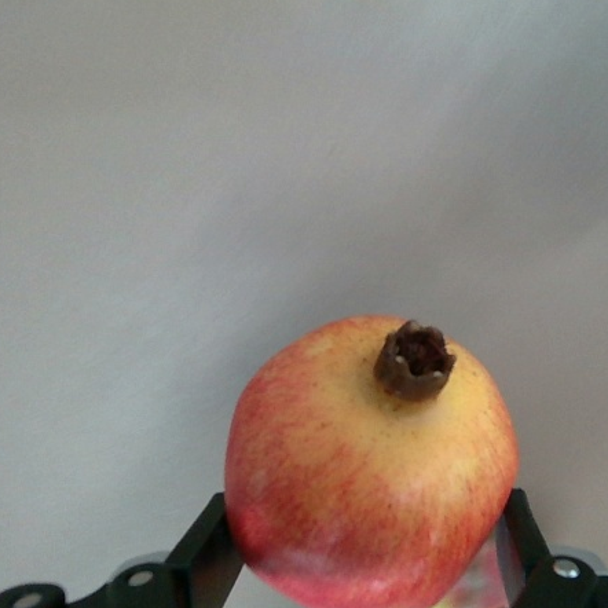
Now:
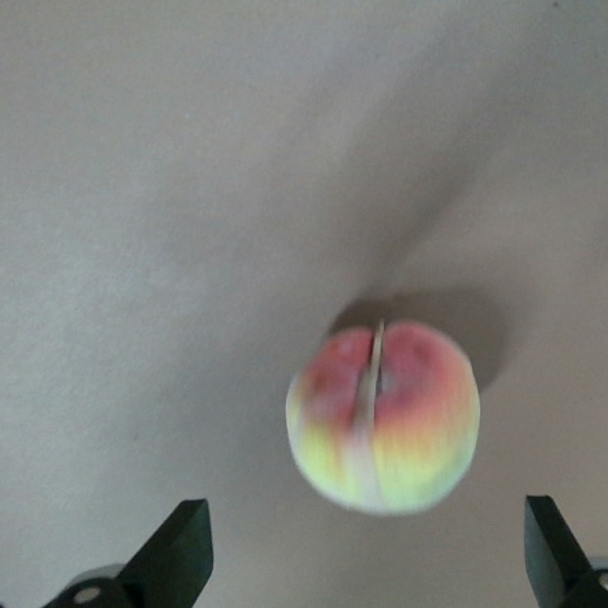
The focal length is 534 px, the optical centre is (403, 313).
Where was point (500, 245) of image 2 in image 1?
[556, 517]
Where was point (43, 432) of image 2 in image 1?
[236, 596]
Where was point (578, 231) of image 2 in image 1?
out of view
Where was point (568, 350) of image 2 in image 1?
hidden
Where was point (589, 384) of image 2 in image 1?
out of view
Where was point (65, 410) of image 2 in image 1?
[255, 585]
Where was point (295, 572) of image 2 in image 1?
out of view
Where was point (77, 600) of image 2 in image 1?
on the gripper
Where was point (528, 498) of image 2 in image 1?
on the gripper
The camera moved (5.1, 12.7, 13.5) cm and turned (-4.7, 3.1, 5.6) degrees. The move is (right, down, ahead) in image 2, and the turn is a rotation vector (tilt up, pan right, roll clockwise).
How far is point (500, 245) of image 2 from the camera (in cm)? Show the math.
Same point in image 1: (556, 517)
Lens distortion: small
With the camera's turn undone = (556, 517) rotated by (4.7, -3.1, -5.6) degrees = (538, 452)
Shift in y = 452 - 245 = 207 px
Pixels from centre = 452 - 313 = 139 px
Depth = (focal length * move down - pixels from centre * move ahead) / shift = (534 * 12.7 - 139 * 13.5) / 207 = (6781.8 - 1876.5) / 207 = 4905.3 / 207 = 23.7 cm
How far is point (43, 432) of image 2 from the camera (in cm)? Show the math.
Same point in image 1: (236, 596)
Lens distortion: small
With the camera's turn undone = (236, 596) rotated by (4.7, -3.1, -5.6) degrees = (237, 562)
Shift in x = 237 - 43 = 194 px
Pixels from centre = 237 - 403 = -166 px
Depth = (focal length * move right - pixels from centre * move ahead) / shift = (534 * 5.1 - (-166) * 13.5) / 194 = (2723.4 - (-2241)) / 194 = 4964.4 / 194 = 25.6 cm
